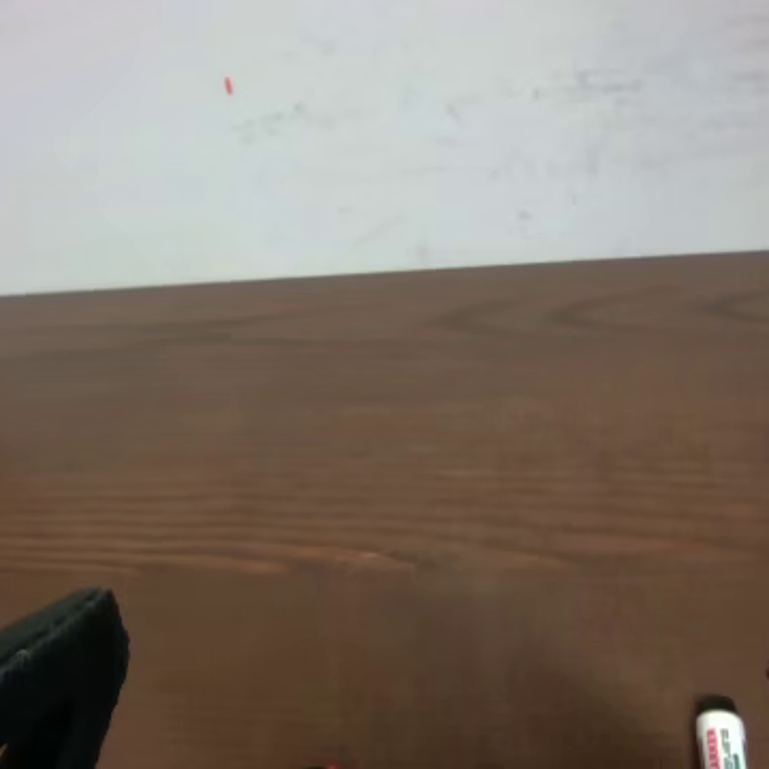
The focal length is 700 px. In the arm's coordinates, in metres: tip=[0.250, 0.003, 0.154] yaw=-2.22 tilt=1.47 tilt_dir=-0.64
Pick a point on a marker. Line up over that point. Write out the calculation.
Marker: pixel (718, 716)
Going straight down, the gripper lands: below the image
Error right in the image ≈ 0.085 m
Error up in the image ≈ 0.080 m
Image right, in the arm's axes = (cos(yaw), sin(yaw)) = (cos(-2.22), sin(-2.22)) = (-0.605, -0.797)
Image up, in the arm's axes = (-sin(yaw), cos(yaw)) = (0.797, -0.605)
Move = error right × image right + error up × image up = 0.085 × (-0.605, -0.797) + 0.080 × (0.797, -0.605) = (0.012, -0.116) m
Goal = tip + move = (0.250, 0.003) + (0.012, -0.116) = (0.262, -0.113) m
Length of the move = √(0.012² + (-0.116)²) = 0.117 m
Lined up to begin with (within 0.02 m)? 0.117 ≥ 0.02, so no
